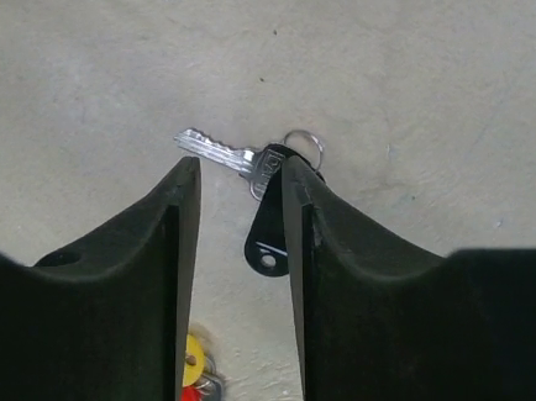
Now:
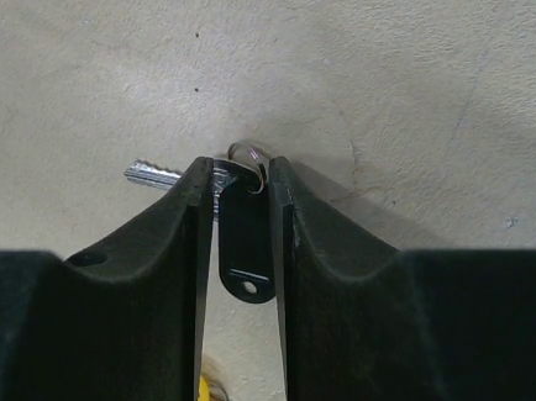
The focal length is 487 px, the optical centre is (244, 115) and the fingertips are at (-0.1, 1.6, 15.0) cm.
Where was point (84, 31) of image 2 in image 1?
[161, 7]
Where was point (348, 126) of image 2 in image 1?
[390, 131]
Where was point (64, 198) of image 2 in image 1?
[90, 161]
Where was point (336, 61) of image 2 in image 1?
[392, 76]
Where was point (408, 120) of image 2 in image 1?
[439, 132]
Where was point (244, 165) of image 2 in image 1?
[298, 151]
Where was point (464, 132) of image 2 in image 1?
[480, 148]
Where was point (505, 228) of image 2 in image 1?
[495, 227]
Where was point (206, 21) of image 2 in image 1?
[287, 23]
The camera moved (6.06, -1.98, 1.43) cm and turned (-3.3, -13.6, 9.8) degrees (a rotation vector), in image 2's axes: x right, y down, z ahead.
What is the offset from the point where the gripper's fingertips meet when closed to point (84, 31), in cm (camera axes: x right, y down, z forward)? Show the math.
Same point in image 1: (161, 7)
Lens distortion: small
Without the rotation = (161, 7) rotated by (3.3, 13.6, -9.8) degrees = (257, -15)
Parallax in x = 257 − 84 = 173 px
Pixels from centre = 257 − 244 = 13 px
Depth = (focal length × move right − pixels from centre × move ahead) ÷ parallax = (487 × 6.06 − 13 × 1.43) ÷ 173 = (2951.22 − 18.59) ÷ 173 = 2932.63 ÷ 173 = 17.0 cm
Right of the camera = (x − centre x) × depth ÷ focal length = (84 − 244) × 17.0 ÷ 487 = -5.6 cm
Down from the camera = (y − centre y) × depth ÷ focal length = (31 − 115) × 17.0 ÷ 487 = -2.9 cm
Offset = (right, down, depth) − fingertips = (-5.6, -2.9, 17.0) − (-0.1, 1.6, 15.0) = (-5.5, -4.5, 2.0) cm
Between the fingers? no
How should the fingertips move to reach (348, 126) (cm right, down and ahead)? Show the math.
Same point in image 1: (390, 131)
Lens distortion: small
Without the rotation = (390, 131) rotated by (3.3, 13.6, -9.8) degrees = (526, 65)
Parallax in x = 526 − 348 = 178 px
Pixels from centre = 526 − 244 = 282 px
Depth = (focal length × move right − pixels from centre × move ahead) ÷ parallax = (487 × 6.06 − 282 × 1.43) ÷ 178 = (2951.22 − 403.26) ÷ 178 = 2547.96 ÷ 178 = 14.3 cm
Right of the camera = (x − centre x) × depth ÷ focal length = (348 − 244) × 14.3 ÷ 487 = 3.1 cm
Down from the camera = (y − centre y) × depth ÷ focal length = (126 − 115) × 14.3 ÷ 487 = 0.3 cm
Offset = (right, down, depth) − fingertips = (3.1, 0.3, 14.3) − (-0.1, 1.6, 15.0) = (3.2, -1.3, -0.7) cm
Between the fingers? maybe
